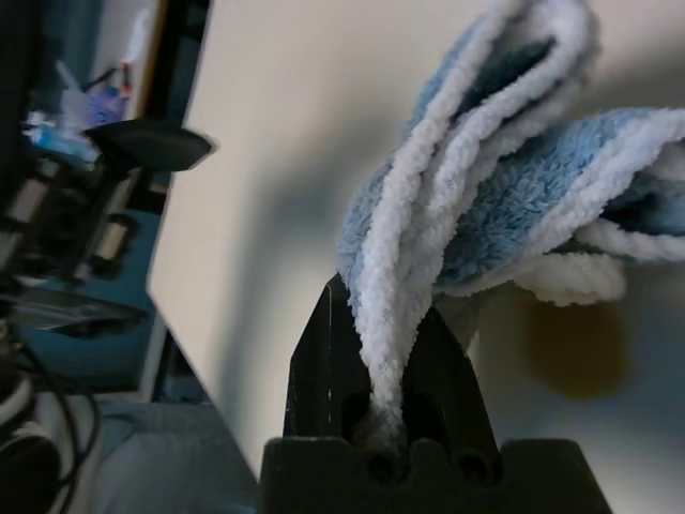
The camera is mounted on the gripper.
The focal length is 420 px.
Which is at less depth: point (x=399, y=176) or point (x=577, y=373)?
point (x=399, y=176)

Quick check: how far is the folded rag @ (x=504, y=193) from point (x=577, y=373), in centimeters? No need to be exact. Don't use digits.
nine centimetres

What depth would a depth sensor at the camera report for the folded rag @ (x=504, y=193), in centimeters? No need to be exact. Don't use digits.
ten centimetres

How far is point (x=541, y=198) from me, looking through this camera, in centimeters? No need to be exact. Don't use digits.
nine centimetres

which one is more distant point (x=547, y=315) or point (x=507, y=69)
point (x=547, y=315)

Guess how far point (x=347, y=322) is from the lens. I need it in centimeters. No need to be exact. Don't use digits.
nine centimetres

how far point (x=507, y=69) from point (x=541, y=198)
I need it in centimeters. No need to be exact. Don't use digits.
three centimetres

